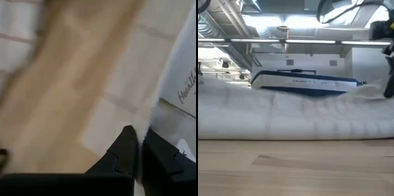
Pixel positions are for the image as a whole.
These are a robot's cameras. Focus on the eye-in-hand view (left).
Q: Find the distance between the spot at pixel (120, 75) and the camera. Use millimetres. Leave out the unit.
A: 216
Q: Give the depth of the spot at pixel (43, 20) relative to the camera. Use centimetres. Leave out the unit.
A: 30
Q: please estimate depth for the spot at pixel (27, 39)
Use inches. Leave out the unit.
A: 11
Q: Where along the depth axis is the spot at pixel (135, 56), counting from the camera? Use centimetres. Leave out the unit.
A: 21
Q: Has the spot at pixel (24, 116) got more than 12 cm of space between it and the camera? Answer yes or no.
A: yes
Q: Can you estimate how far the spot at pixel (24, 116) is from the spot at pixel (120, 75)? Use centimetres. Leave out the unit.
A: 16
